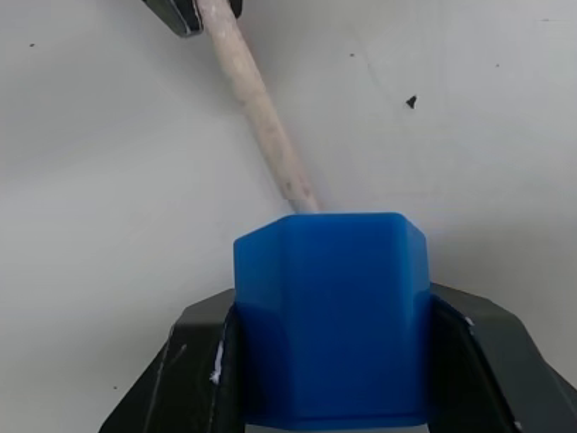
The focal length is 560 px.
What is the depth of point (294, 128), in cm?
10.8
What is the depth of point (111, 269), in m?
0.11
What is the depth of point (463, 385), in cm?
7.1
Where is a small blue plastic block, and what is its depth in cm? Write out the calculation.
Pixel: (331, 287)
Edges: (329, 214), (337, 427)
Size in pixels = √((337 − 329)² + (427 − 214)²) = 213 px
Actual size ≈ 3.0 cm
Depth = focal length × actual size / size in pixels = 560 × 3.0 / 213 = 7.9 cm
